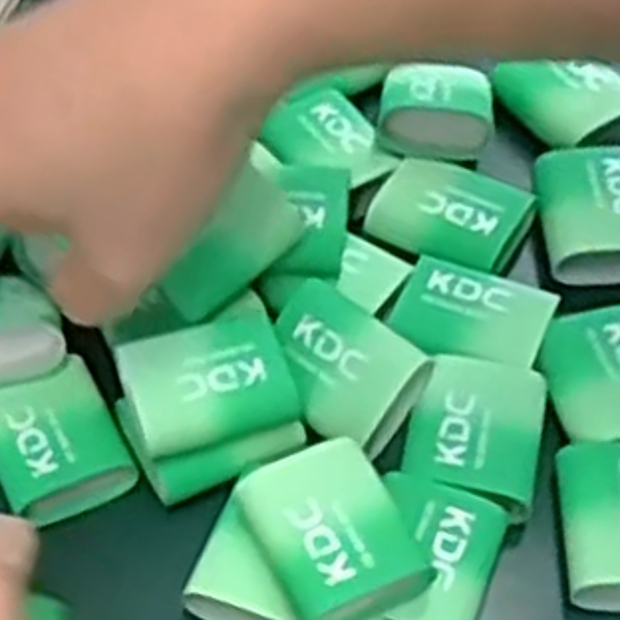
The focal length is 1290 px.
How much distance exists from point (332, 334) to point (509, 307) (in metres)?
0.054

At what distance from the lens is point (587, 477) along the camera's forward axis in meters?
0.339

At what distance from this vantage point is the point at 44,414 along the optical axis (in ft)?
1.129

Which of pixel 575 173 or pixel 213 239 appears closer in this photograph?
pixel 213 239

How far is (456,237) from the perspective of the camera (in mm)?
389

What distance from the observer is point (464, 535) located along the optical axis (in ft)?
1.062

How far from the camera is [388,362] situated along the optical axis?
1.134ft

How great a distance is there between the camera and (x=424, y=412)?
34.8cm

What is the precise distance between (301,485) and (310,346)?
0.050 m

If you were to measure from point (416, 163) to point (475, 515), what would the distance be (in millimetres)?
123

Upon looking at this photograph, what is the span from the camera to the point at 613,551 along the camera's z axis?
0.325 m

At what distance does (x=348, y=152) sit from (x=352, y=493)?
0.134 metres

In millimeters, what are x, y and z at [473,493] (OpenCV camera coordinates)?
(42, 47, 332)

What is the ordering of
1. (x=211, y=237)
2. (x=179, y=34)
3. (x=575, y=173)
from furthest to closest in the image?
(x=575, y=173)
(x=211, y=237)
(x=179, y=34)

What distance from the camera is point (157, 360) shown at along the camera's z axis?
337 millimetres

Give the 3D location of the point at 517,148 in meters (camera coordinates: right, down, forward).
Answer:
(0.067, -0.052, 0.436)

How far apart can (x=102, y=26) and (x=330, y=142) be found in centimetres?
14.5

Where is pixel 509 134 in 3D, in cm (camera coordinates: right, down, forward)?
(6.5, -5.7, 43.8)

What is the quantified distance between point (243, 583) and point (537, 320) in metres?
0.117

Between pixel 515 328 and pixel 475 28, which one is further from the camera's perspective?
pixel 515 328

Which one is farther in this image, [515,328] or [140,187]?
[515,328]

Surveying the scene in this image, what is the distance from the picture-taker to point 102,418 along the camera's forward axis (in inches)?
13.61

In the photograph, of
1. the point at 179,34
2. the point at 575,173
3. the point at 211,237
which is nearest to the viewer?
the point at 179,34
